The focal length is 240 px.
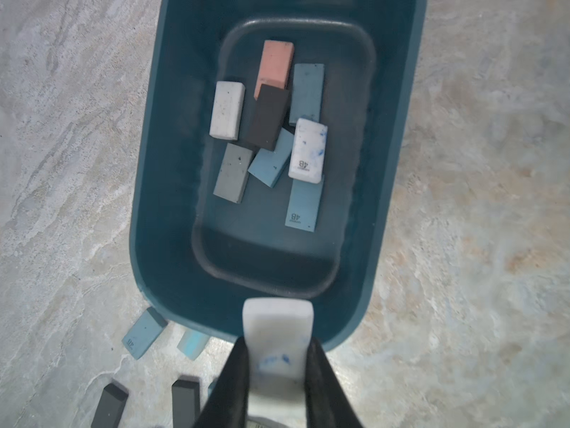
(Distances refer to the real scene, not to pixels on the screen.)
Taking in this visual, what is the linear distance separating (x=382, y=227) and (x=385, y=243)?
0.069m

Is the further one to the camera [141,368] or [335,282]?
[141,368]

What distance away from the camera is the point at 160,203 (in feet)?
0.601

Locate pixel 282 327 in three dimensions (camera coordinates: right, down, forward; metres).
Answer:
(-0.001, 0.038, 0.086)

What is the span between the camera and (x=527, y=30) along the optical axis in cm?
18.0

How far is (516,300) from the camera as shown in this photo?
18.4 centimetres

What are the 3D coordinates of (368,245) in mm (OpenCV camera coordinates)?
(49, 17, 143)

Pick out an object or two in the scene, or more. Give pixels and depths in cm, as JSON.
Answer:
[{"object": "white eraser", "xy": [276, 326], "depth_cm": 8.6}]

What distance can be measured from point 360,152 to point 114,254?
0.849 feet

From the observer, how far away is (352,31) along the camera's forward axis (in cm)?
19.5

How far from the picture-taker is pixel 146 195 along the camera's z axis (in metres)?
0.170

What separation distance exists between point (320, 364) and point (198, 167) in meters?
0.186

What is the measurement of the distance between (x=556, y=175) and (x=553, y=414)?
0.162 meters

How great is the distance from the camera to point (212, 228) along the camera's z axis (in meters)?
0.221

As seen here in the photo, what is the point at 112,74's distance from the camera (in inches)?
9.60

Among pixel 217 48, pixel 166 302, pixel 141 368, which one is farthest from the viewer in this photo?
pixel 141 368

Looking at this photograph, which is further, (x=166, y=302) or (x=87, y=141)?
(x=87, y=141)

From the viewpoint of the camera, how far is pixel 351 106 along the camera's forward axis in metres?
0.198
